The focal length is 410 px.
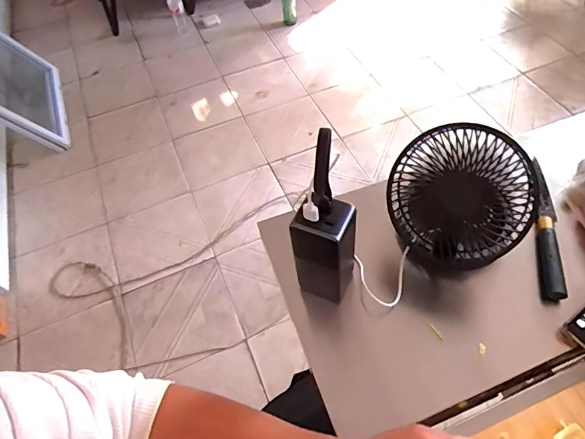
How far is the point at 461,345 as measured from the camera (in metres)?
0.439

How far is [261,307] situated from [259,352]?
5.22 inches

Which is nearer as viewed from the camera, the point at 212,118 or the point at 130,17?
the point at 212,118

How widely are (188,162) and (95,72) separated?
3.168 ft

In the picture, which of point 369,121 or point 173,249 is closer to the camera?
point 173,249

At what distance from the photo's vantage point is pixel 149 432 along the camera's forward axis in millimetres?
357

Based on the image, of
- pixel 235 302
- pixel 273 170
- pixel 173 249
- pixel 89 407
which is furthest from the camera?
pixel 273 170

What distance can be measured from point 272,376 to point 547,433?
875 mm

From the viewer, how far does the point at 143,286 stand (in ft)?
4.428

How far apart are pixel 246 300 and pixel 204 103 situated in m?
1.021

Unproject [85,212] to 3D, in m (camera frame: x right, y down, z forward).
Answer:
(-0.747, -0.026, 1.554)

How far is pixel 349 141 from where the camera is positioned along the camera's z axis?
5.500ft

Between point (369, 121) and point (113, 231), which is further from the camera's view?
point (369, 121)

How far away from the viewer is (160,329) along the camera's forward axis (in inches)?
50.74

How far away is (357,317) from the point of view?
487 mm

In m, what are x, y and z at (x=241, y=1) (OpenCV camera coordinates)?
(-0.297, -1.286, 2.451)

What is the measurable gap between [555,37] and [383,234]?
1.986 meters

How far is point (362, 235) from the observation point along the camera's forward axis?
0.587 m

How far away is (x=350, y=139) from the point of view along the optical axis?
5.488ft

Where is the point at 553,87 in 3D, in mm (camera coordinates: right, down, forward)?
(1068, -541, 1604)

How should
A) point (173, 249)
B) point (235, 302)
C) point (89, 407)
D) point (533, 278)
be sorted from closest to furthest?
point (89, 407) → point (533, 278) → point (235, 302) → point (173, 249)

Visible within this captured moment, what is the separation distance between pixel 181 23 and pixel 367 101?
120.6 centimetres

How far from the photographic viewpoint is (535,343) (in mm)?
423
